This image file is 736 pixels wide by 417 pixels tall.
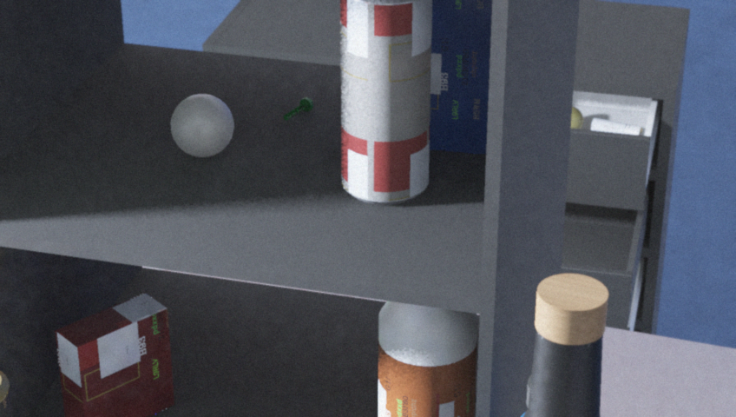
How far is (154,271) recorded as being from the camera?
125.0cm

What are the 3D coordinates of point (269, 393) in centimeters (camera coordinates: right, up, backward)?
(-6.9, -13.0, -110.3)

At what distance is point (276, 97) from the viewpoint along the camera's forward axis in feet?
3.534

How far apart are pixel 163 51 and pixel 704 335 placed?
1768 mm

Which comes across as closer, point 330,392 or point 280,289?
point 330,392

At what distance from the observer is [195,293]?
4.006 feet

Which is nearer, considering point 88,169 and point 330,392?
point 88,169

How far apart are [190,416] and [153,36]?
291.8 cm

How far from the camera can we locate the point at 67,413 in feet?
3.465

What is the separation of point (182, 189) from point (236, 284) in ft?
0.928

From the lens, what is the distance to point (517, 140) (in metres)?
0.852

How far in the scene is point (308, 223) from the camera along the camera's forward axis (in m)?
0.921

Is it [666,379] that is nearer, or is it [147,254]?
[147,254]

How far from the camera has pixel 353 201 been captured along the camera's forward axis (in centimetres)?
94.5

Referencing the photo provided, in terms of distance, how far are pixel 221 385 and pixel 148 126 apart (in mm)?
199

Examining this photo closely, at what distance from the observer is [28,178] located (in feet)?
3.188

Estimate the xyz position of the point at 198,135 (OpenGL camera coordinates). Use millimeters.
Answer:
(-105, 46, -973)
